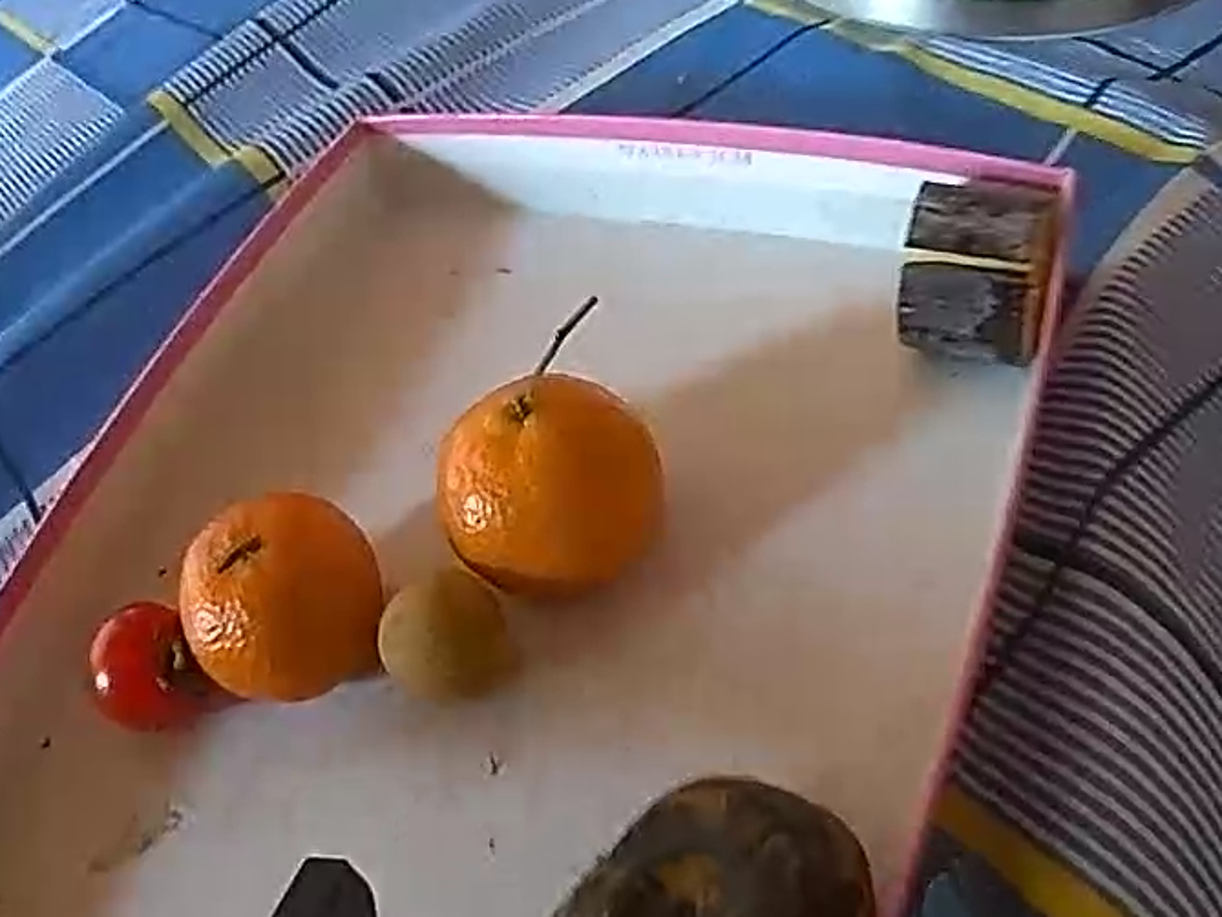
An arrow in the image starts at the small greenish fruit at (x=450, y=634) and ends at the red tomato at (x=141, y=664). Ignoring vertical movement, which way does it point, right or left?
left
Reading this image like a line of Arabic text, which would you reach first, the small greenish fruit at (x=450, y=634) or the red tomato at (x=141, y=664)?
the small greenish fruit
